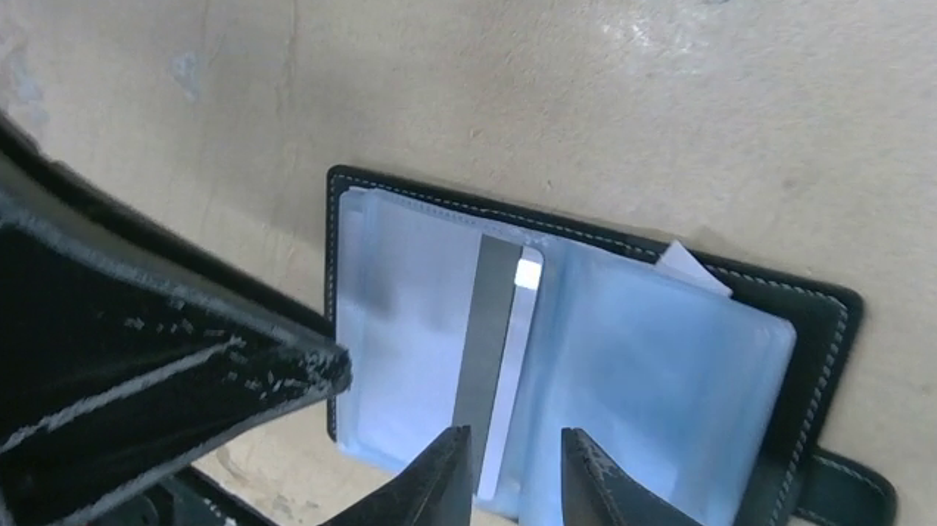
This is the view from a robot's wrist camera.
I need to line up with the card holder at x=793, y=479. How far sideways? right 0.070 m
